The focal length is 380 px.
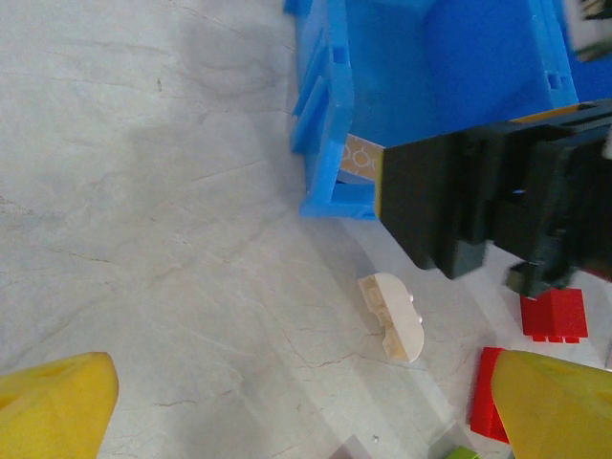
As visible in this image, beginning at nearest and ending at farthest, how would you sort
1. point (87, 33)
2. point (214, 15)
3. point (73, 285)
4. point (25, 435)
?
point (25, 435), point (73, 285), point (87, 33), point (214, 15)

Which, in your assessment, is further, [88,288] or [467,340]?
[467,340]

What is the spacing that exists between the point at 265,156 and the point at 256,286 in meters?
0.102

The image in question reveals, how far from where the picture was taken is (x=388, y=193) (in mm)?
175

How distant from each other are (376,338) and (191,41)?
27.9 cm

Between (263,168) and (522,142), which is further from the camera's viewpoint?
(263,168)

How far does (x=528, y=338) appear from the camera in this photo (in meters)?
0.314

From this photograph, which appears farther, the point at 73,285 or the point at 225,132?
the point at 225,132

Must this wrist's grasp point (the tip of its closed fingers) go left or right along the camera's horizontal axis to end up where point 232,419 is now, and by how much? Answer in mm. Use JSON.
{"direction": "left", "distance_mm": 46}

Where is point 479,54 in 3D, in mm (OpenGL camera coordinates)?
(140, 137, -290)

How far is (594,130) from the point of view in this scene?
12.7 cm

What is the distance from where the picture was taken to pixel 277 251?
28.1cm

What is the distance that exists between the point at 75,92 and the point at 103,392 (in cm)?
26.1

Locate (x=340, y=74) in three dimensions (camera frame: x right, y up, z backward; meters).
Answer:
(0.021, 0.082, -0.196)

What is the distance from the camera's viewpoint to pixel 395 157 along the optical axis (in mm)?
165

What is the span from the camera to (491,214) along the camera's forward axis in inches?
5.50

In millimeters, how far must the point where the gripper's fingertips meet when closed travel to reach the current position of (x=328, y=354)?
188

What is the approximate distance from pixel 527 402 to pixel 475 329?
9.76 inches

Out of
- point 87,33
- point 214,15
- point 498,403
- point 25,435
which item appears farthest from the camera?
point 214,15

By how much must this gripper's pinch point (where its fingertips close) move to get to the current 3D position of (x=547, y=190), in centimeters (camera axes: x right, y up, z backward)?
(7.9, 4.8, -2.7)

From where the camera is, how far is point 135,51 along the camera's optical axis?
0.292m

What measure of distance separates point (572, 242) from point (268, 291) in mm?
187

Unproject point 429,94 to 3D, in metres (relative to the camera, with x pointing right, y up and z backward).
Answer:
(0.120, 0.127, -0.346)

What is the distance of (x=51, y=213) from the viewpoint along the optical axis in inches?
9.84

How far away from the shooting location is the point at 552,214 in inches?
4.91

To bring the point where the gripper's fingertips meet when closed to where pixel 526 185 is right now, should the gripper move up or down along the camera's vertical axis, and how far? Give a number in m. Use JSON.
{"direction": "up", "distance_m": 0.050}
